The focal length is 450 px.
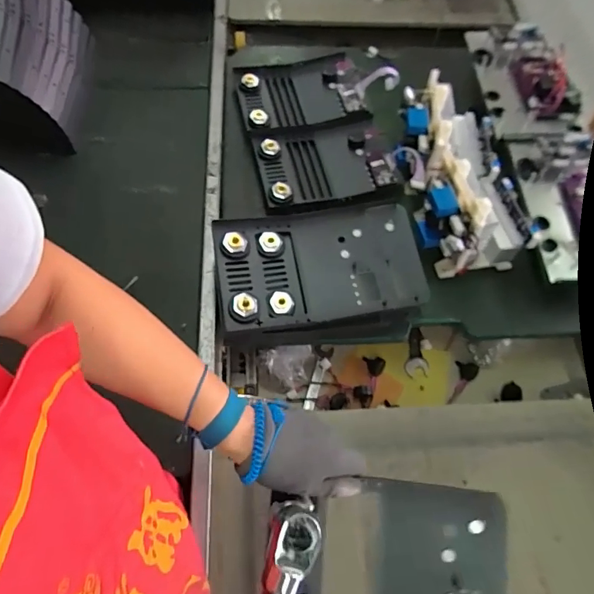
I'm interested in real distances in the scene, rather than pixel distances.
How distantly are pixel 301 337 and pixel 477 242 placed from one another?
247mm

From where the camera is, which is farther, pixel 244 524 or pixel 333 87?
pixel 333 87

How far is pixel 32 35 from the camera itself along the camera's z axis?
66.5 centimetres

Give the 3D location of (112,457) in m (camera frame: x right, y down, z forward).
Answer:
(-0.111, 0.097, 0.271)

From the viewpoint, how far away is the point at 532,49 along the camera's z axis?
2.418 feet

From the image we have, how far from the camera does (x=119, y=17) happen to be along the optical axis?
0.926 meters

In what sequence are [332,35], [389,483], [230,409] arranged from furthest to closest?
[332,35] > [389,483] > [230,409]

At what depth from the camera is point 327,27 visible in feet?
2.925

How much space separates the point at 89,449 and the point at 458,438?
1.464 feet

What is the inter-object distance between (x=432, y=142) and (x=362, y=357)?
321 mm

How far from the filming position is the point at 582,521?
1.678 ft

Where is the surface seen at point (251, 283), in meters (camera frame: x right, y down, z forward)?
(-0.056, -0.017, 0.565)

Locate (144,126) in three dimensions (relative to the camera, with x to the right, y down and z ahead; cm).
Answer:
(-26.4, -29.6, 78.3)

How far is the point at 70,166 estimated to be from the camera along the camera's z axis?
742 millimetres

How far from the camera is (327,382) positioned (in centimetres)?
65.5

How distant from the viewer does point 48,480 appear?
219 millimetres

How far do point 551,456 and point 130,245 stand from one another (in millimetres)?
640

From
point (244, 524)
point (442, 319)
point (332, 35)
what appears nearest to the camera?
point (244, 524)

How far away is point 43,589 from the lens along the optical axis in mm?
202

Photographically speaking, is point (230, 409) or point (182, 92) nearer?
point (230, 409)

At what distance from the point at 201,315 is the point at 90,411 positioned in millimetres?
354

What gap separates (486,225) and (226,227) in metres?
0.317

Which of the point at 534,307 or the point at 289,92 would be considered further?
the point at 289,92
